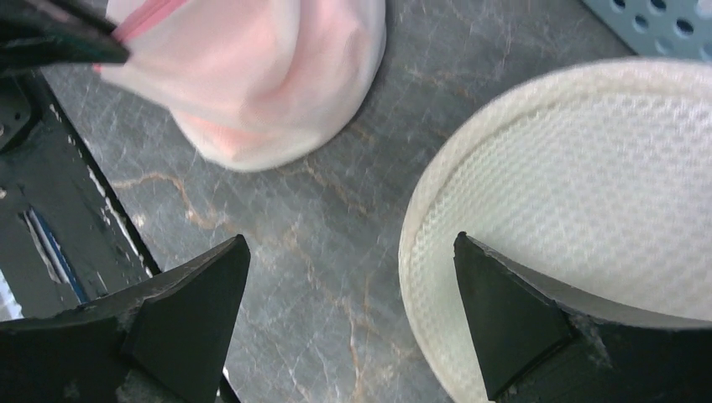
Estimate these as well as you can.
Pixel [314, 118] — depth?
209 mm
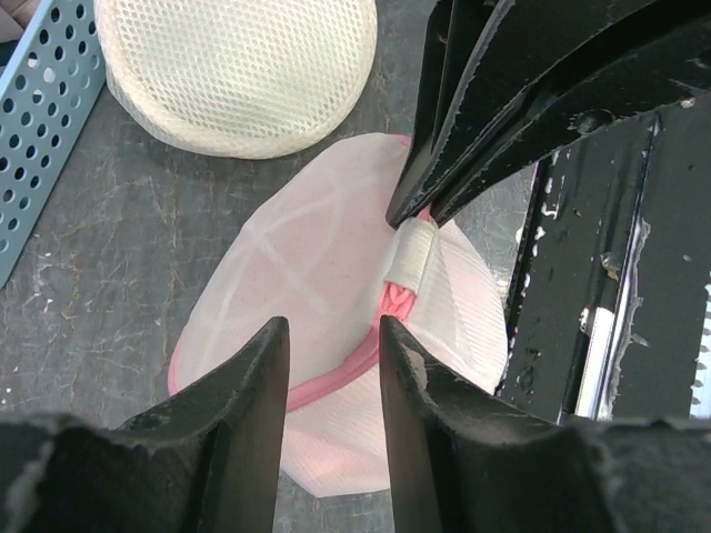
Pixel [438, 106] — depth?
165 mm
